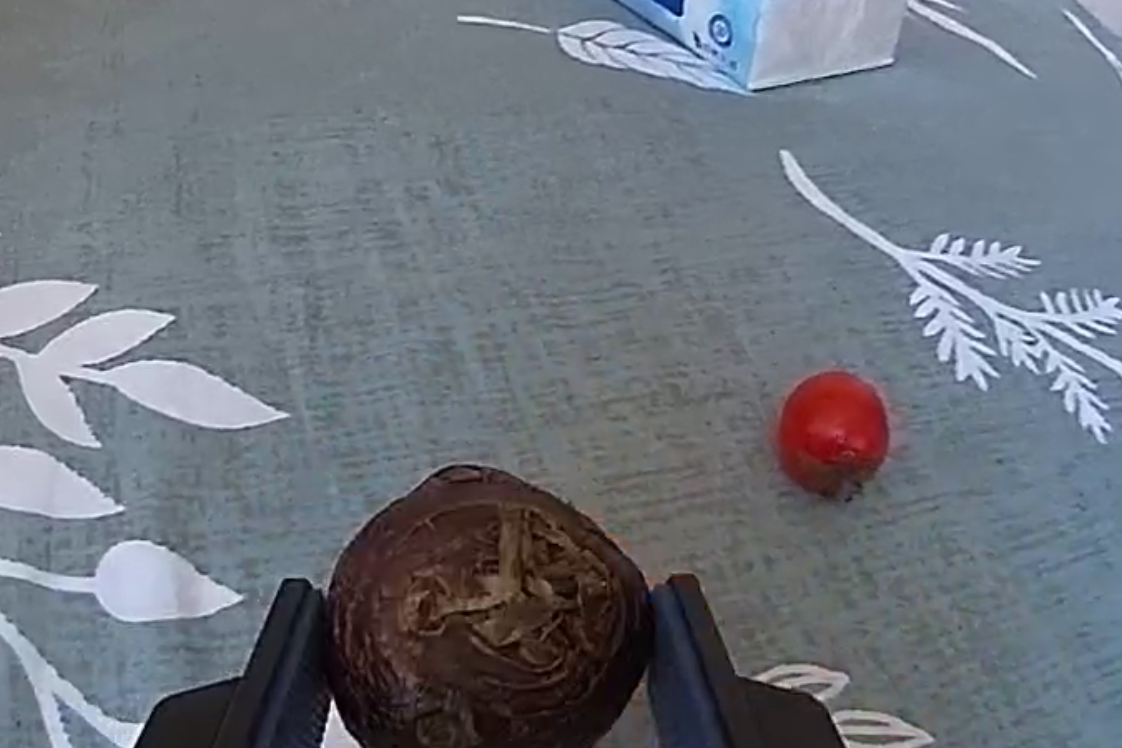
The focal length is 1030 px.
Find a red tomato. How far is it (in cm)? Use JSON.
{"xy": [835, 421], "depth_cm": 21.9}
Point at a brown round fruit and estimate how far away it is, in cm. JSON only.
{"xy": [484, 615], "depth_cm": 10.9}
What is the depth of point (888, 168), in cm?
33.6
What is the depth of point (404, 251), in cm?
27.0
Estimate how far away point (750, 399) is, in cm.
24.7
